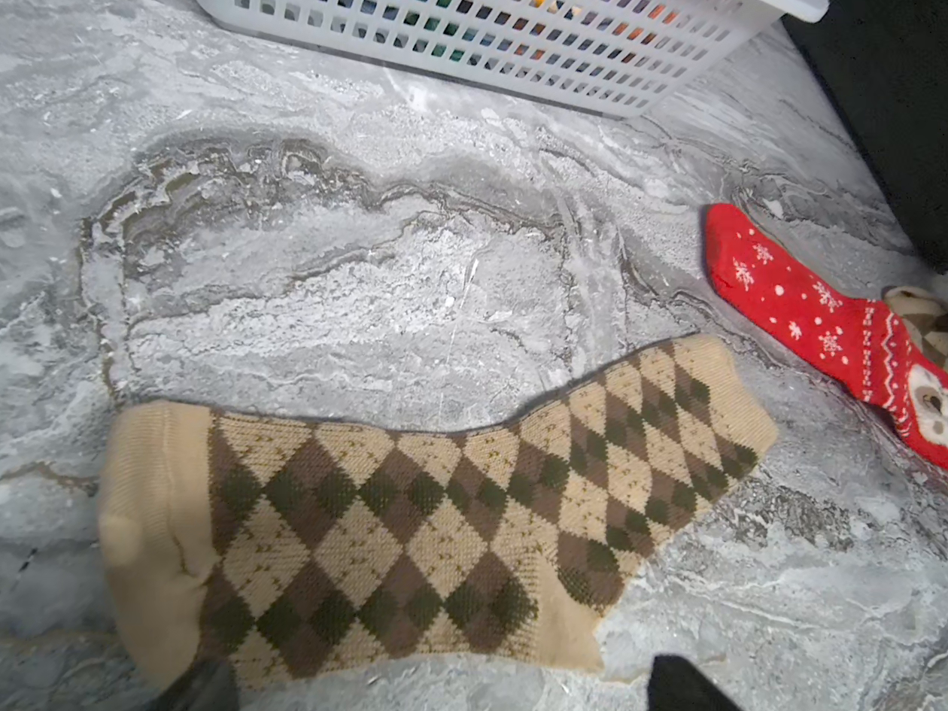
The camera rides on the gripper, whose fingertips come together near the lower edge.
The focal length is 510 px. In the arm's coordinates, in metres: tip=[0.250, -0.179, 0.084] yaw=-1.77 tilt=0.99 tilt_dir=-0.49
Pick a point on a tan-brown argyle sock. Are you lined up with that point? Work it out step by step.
Tan-brown argyle sock: pixel (308, 548)
Going straight down, the gripper lands at: (346, 684)
Gap right in the image ~ -0.017 m
Gap up in the image ~ 0.037 m
Image right, in the arm's axes = (cos(yaw), sin(yaw)) = (cos(-1.77), sin(-1.77)) = (-0.198, -0.980)
Image up, in the arm's axes = (-sin(yaw), cos(yaw)) = (0.980, -0.198)
Move = gap right * image right + gap up * image up = -0.017 * (-0.198, -0.980) + 0.037 * (0.980, -0.198) = (0.040, 0.009) m
New position = tip + move = (0.250, -0.179) + (0.040, 0.009) = (0.290, -0.170) m
Length of the move = sqrt(0.040**2 + 0.009**2) = 0.041 m
Lined up (within 0.02 m)? 0.041 >= 0.02, so no
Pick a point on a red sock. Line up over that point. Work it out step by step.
Red sock: pixel (849, 338)
Going straight down, the gripper lands at: (346, 684)
Gap right in the image ~ 0.321 m
Gap up in the image ~ 0.191 m
Image right, in the arm's axes = (cos(yaw), sin(yaw)) = (cos(-1.77), sin(-1.77)) = (-0.198, -0.980)
Image up, in the arm's axes = (-sin(yaw), cos(yaw)) = (0.980, -0.198)
Move = gap right * image right + gap up * image up = 0.321 * (-0.198, -0.980) + 0.191 * (0.980, -0.198) = (0.124, -0.352) m
New position = tip + move = (0.250, -0.179) + (0.124, -0.352) = (0.374, -0.531) m
Length of the move = sqrt(0.124**2 + (-0.352)**2) = 0.373 m
Lined up before moving (within 0.02 m)? 0.373 >= 0.02, so no
